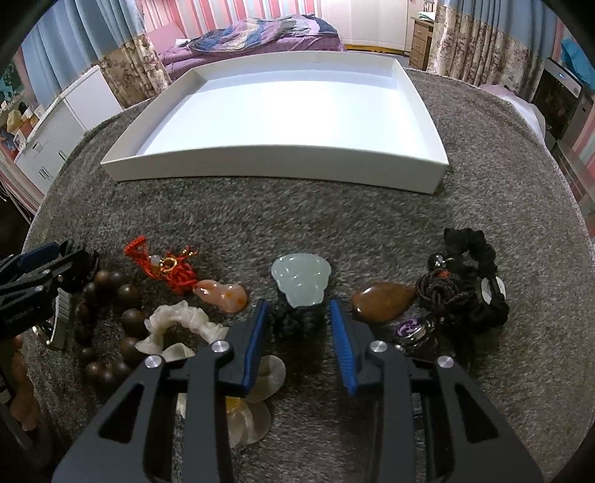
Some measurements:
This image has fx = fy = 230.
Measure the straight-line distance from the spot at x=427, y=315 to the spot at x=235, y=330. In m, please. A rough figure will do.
Approx. 0.11 meters.

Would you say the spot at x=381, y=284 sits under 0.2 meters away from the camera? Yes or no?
Yes.

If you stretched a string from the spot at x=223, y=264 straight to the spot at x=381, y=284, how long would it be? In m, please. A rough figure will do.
Approx. 0.11 meters.

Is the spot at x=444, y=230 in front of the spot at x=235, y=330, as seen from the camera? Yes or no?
No.

